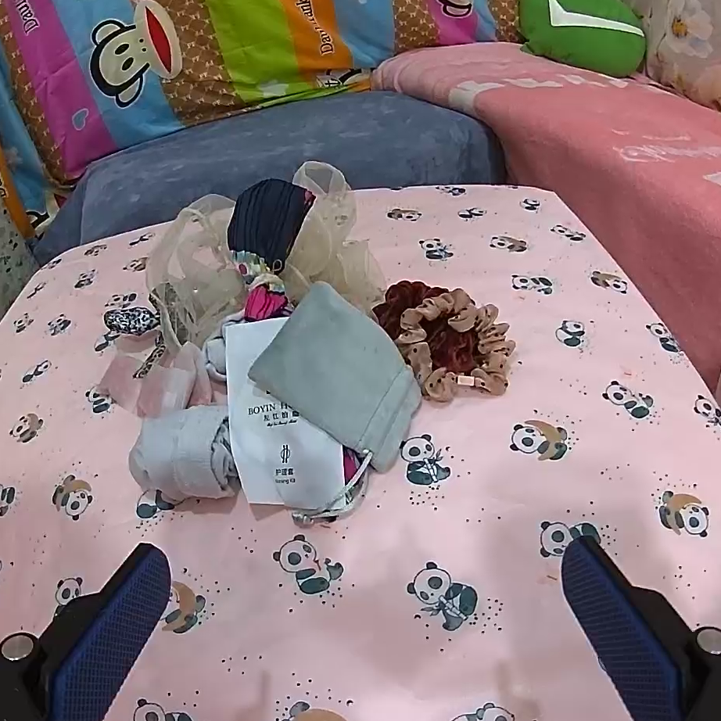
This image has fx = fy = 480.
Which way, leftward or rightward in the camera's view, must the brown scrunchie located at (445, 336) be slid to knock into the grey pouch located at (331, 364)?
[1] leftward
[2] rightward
[1] leftward
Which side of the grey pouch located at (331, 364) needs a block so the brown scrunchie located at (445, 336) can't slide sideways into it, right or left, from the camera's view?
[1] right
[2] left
[1] right
